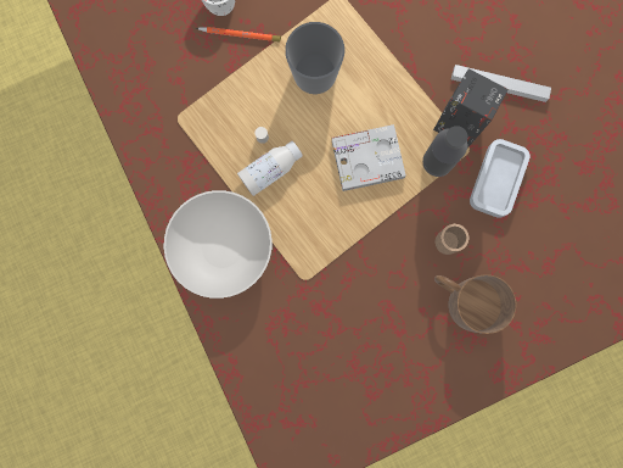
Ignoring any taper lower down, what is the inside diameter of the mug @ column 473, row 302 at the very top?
8.3 centimetres
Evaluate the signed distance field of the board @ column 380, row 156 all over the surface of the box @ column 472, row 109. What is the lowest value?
6.3 centimetres
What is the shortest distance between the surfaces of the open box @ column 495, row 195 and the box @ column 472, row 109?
2.9 centimetres
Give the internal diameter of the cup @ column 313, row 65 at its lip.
8.3 centimetres
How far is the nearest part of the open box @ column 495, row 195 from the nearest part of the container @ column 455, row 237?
4.9 centimetres
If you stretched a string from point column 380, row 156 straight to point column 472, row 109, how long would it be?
18.3 centimetres
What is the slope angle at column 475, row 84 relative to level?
0 deg
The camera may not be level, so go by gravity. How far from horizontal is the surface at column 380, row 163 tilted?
0 deg
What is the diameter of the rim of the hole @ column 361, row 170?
2.5 centimetres
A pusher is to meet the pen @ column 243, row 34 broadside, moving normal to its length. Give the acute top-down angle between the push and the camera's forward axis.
8 deg
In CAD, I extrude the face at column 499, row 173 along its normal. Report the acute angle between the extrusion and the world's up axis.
0 deg
